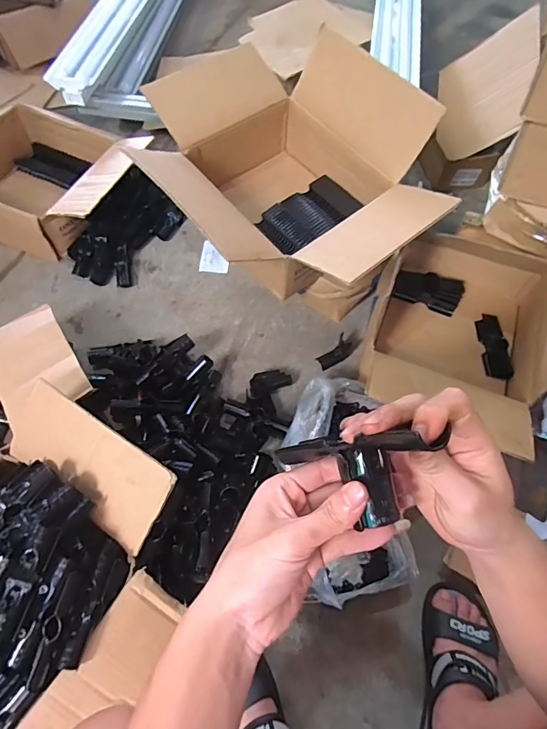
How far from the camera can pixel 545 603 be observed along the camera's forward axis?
321mm

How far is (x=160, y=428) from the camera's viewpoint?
79.6 cm

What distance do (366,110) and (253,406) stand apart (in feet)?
1.886

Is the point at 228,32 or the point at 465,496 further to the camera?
the point at 228,32

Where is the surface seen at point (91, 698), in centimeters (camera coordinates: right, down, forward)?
(-22.6, 41.5, 55.5)

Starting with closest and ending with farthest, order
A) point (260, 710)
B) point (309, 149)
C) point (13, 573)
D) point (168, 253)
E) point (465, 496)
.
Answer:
point (465, 496)
point (13, 573)
point (260, 710)
point (309, 149)
point (168, 253)

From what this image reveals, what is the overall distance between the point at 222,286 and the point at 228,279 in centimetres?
2.5

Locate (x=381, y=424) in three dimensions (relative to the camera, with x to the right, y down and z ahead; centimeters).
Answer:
(6.6, 3.7, 27.4)

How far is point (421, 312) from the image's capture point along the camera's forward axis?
926mm

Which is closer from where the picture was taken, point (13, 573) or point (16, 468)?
point (13, 573)

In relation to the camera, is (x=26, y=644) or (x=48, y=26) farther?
(x=48, y=26)

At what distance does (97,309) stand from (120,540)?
54.8 cm

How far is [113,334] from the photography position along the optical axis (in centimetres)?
94.5

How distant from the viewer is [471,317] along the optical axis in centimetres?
91.7

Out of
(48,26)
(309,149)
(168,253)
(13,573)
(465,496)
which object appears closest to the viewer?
(465,496)

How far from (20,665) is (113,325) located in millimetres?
627

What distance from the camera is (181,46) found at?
1.481 metres

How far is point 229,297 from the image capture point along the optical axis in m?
1.002

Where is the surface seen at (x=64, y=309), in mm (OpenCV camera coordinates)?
(-459, -120, 983)

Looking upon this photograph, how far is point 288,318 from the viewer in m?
0.973

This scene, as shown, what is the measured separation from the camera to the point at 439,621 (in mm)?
681

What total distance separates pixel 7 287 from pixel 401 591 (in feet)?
3.349

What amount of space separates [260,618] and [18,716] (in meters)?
0.468
